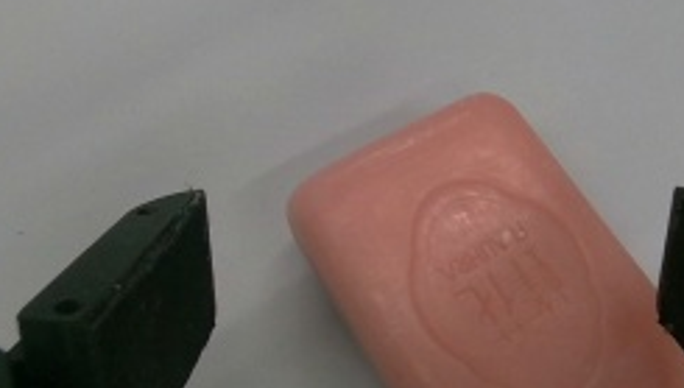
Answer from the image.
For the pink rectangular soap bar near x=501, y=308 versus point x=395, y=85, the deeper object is point x=395, y=85.
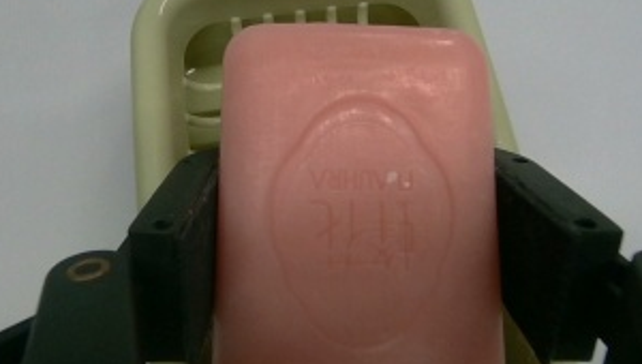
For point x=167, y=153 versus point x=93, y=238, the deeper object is point x=93, y=238.
